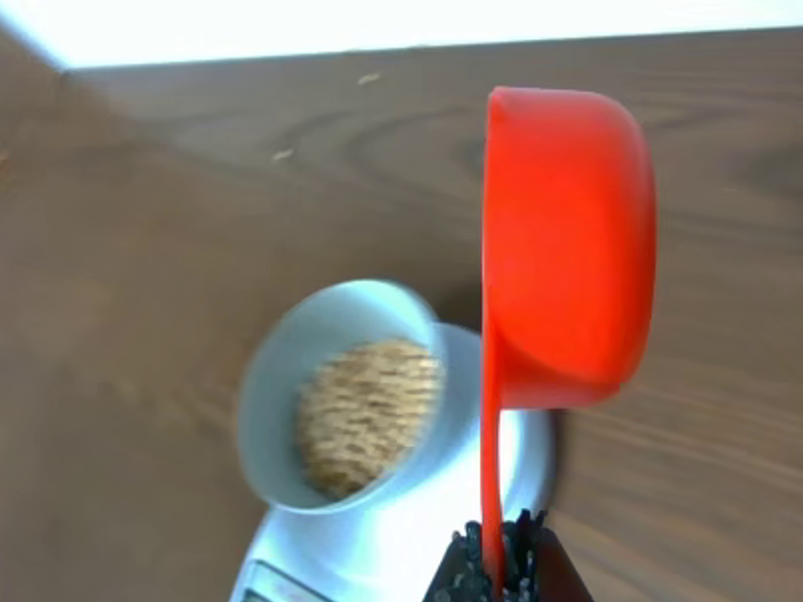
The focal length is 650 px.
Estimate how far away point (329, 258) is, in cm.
48.2
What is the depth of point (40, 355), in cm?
60.1
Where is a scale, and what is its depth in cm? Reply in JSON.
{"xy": [339, 569], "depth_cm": 32.9}
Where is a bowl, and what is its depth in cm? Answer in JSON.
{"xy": [357, 311], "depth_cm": 34.8}
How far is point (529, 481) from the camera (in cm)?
31.8
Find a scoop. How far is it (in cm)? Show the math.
Pixel: (568, 188)
Edge pixels: (485, 340), (645, 342)
Size in the image = √((645 - 485)² + (342 - 340)²) = 160 px
Physical size ≈ 2.5 cm
Distance from the camera = focal length × physical size / size in the image = 650 × 2.5 / 160 = 10.2 cm
